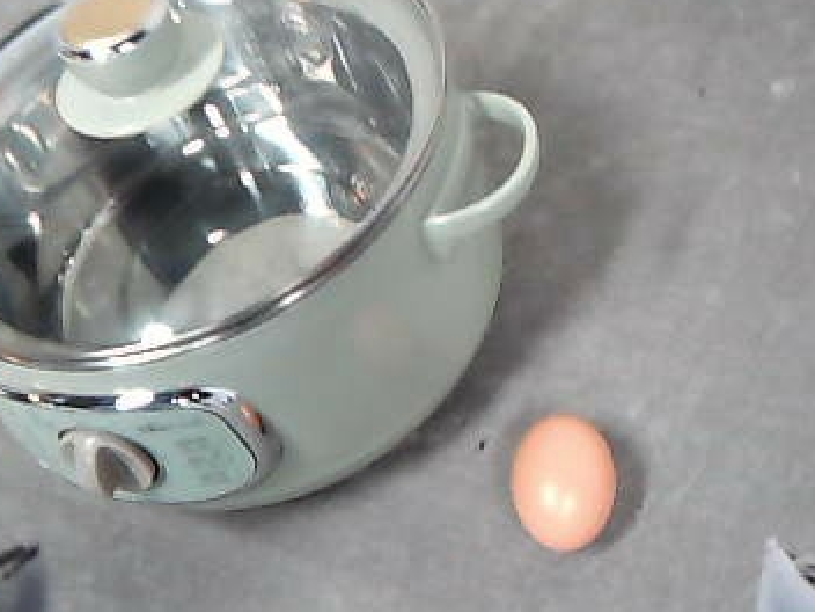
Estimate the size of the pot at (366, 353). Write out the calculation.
Physical size: about 23.3 cm
Opposite edges: (4, 423), (438, 22)
Apparent size = sqrt((438 - 4)^2 + (423 - 22)^2) = 591 px
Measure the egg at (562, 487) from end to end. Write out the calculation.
Physical size: about 5.5 cm
Opposite edges: (556, 549), (571, 416)
Apparent size = sqrt((571 - 556)^2 + (549 - 416)^2) = 134 px
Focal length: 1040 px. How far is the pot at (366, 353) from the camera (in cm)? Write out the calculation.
Distance = focal length * physical size / apparent size = 1040 * 23.3 / 591 = 41.0 cm
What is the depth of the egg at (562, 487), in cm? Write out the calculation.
Distance = focal length * physical size / apparent size = 1040 * 5.5 / 134 = 42.7 cm
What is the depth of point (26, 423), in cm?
40.8
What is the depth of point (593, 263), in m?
0.515
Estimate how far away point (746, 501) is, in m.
0.431
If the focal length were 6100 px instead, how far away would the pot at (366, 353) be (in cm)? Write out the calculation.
Distance = focal length * physical size / apparent size = 6100 * 23.3 / 591 = 240.5 cm
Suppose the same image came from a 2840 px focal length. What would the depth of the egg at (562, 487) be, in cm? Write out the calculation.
Distance = focal length * physical size / apparent size = 2840 * 5.5 / 134 = 116.6 cm
